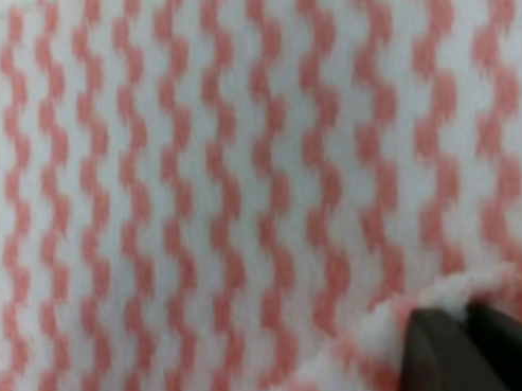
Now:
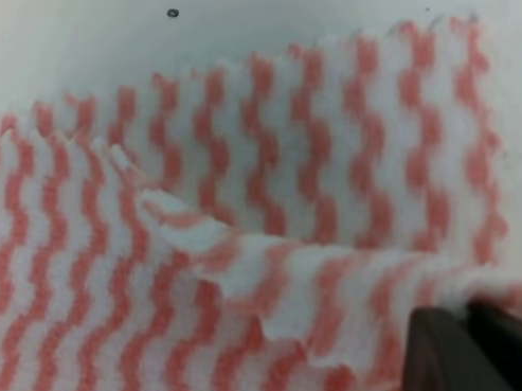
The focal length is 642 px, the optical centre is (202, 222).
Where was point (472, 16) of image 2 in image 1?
out of view
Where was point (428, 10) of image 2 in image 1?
out of view
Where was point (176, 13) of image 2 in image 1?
out of view
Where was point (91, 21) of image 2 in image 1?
out of view
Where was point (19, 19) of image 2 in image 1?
out of view
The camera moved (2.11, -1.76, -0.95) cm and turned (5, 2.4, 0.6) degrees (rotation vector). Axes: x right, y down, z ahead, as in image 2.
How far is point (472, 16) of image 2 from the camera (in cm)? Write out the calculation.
Same point in image 1: out of view, so can't triangulate
Depth by eye ≈ 17.9 cm
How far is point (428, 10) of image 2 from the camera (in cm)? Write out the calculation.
Same point in image 1: out of view, so can't triangulate
Depth by eye ≈ 18.3 cm
